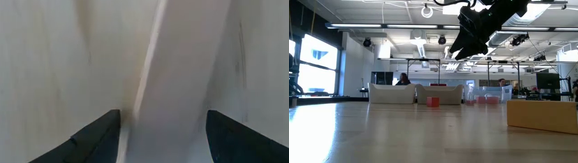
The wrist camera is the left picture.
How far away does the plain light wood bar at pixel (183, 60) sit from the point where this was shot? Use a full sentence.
Seen from the camera, the plain light wood bar at pixel (183, 60) lies at a depth of 4.2 inches.
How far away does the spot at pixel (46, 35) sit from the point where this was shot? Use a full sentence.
Seen from the camera, the spot at pixel (46, 35) lies at a depth of 4.3 inches.
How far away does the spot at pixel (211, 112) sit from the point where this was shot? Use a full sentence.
Seen from the camera, the spot at pixel (211, 112) lies at a depth of 4.0 inches.
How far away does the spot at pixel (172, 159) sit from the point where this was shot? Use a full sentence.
Seen from the camera, the spot at pixel (172, 159) lies at a depth of 4.4 inches.
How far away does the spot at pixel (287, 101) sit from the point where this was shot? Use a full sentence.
Seen from the camera, the spot at pixel (287, 101) lies at a depth of 5.2 inches.
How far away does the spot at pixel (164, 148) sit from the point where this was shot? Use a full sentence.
Seen from the camera, the spot at pixel (164, 148) lies at a depth of 4.4 inches.
